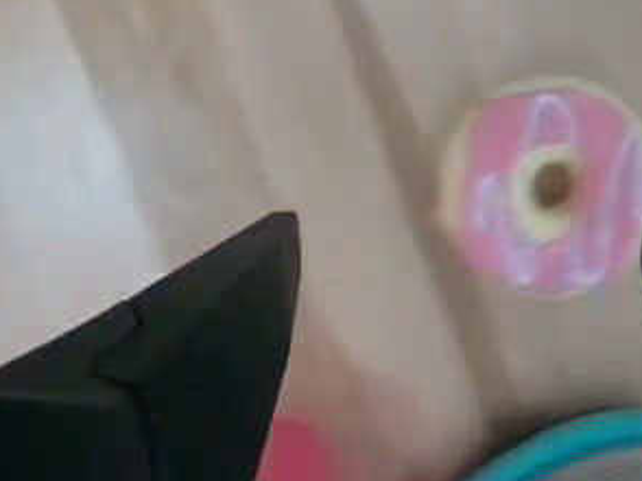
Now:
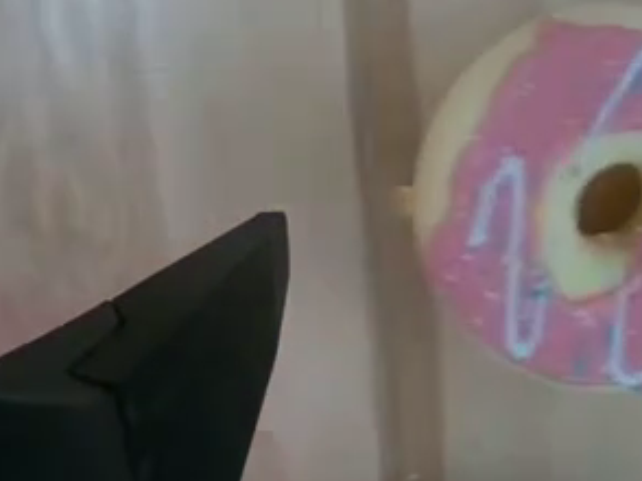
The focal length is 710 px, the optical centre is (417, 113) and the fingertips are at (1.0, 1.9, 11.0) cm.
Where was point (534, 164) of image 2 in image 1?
[501, 175]
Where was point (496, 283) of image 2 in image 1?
[499, 245]
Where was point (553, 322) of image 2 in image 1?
[538, 260]
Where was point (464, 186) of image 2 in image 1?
[467, 197]
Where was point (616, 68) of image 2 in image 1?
[527, 114]
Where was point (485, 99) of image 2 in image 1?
[465, 149]
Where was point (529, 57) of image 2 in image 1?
[481, 121]
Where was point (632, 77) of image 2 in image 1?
[537, 116]
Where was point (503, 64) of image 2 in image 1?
[468, 128]
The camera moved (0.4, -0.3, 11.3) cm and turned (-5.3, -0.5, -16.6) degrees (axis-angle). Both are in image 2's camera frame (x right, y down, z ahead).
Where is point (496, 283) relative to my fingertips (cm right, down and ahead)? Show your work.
Match in image 1: (499, 245)
Lens distortion: small
With the camera's turn undone = (499, 245) rotated by (5.3, 0.5, 16.6) degrees = (473, 197)
Disparity in y = 197 − 283 = -86 px
Pixels from centre = 197 − 113 = 84 px
Depth = (focal length × move down − pixels from centre × move ahead) / disparity = (710 × (-0.3) − 84 × 11.3) / (-86) = (-213 − 949.2) / (-86) = -1162.2 / (-86) = 13.5 cm
Right of the camera = (x − centre x) × depth / focal length = (496 − 417) × 13.5 / 710 = 1.5 cm
Down from the camera = (y − centre y) × depth / focal length = (283 − 113) × 13.5 / 710 = 3.2 cm
Offset = (right, down, depth) − fingertips = (1.5, 3.2, 13.5) − (1.0, 1.9, 11.0) = (0.5, 1.3, 2.5) cm
Between the fingers? no
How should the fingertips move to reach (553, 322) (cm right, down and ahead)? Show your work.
Match in image 1: (538, 260)
Lens distortion: small
With the camera's turn undone = (538, 260) rotated by (5.3, 0.5, 16.6) degrees = (505, 222)
Disparity in y = 222 − 322 = -100 px
Pixels from centre = 222 − 113 = 109 px
Depth = (focal length × move down − pixels from centre × move ahead) / disparity = (710 × (-0.3) − 109 × 11.3) / (-100) = (-213 − 1231.7) / (-100) = -1444.7 / (-100) = 14.4 cm
Right of the camera = (x − centre x) × depth / focal length = (553 − 417) × 14.4 / 710 = 2.8 cm
Down from the camera = (y − centre y) × depth / focal length = (322 − 113) × 14.4 / 710 = 4.2 cm
Offset = (right, down, depth) − fingertips = (2.8, 4.2, 14.4) − (1.0, 1.9, 11.0) = (1.8, 2.3, 3.4) cm
Between the fingers? no
